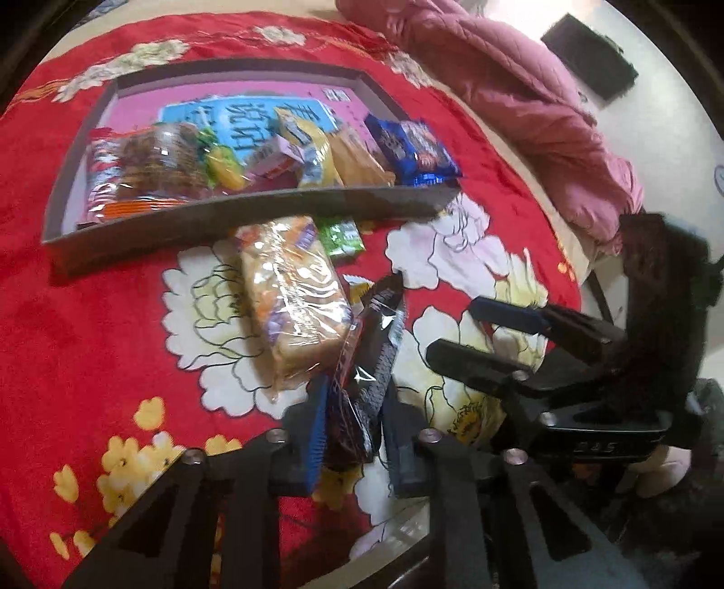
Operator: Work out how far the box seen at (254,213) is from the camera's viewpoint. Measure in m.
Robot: 0.139 m
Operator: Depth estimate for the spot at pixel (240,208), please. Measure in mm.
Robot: 131 mm
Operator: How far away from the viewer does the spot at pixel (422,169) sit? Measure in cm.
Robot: 17.9 cm
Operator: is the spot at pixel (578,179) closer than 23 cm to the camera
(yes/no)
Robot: no
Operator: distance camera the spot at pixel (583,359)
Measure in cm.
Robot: 13.5 cm
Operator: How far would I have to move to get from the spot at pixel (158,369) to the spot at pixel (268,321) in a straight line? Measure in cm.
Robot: 6.1 cm
